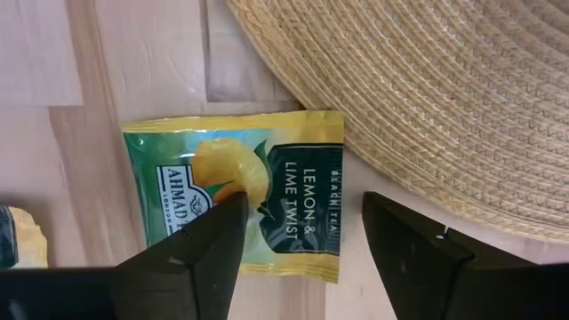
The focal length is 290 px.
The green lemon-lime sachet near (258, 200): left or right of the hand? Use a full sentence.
With respect to the fingers, the green lemon-lime sachet near (258, 200) is located on the left.

